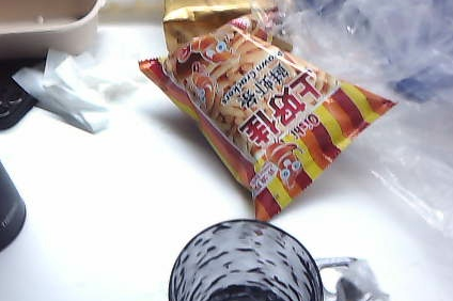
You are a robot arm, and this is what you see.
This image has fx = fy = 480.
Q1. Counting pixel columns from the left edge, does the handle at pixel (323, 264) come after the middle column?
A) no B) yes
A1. B

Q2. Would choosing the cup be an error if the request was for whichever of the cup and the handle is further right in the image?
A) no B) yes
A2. B

